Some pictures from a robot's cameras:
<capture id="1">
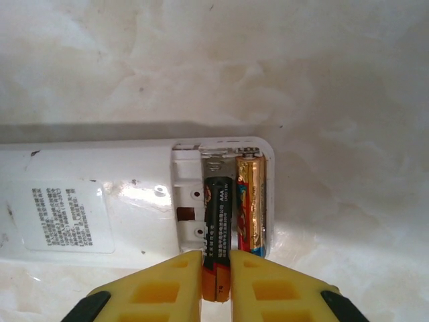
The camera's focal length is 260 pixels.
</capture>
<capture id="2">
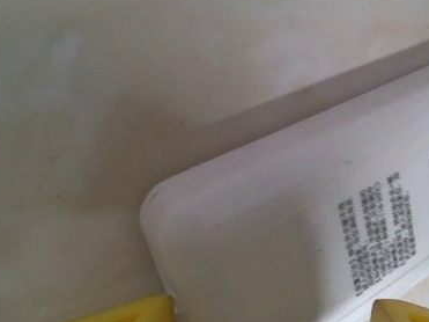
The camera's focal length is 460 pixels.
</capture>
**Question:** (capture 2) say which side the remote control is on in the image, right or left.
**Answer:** right

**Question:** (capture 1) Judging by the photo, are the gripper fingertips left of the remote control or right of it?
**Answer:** right

